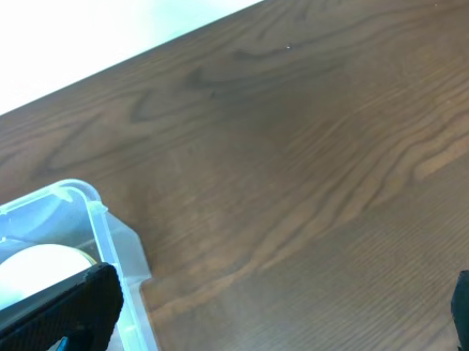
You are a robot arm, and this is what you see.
How far forward of the tool tip is the container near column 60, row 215, along the tool axis? Answer in cm. Leave out the unit.
20.4
Tell me which way, left or right, the TCP should go for the container.
left
